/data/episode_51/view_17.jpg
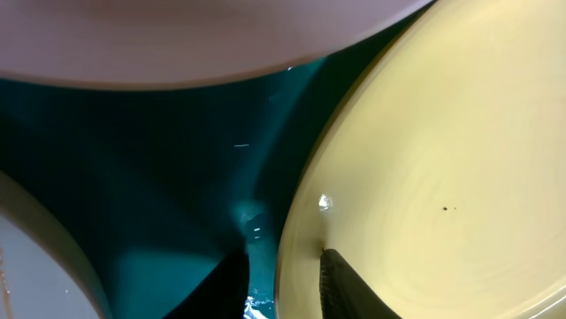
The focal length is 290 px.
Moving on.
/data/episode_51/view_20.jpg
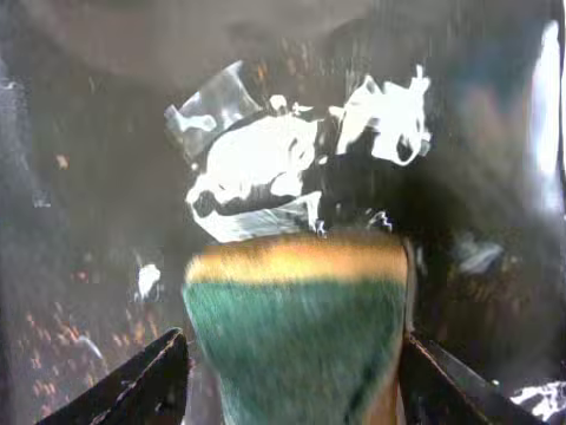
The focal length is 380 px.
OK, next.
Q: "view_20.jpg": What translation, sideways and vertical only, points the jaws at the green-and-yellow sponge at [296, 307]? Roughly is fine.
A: right by 0 centimeters; up by 2 centimeters
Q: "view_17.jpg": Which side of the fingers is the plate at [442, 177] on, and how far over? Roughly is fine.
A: right by 5 centimeters
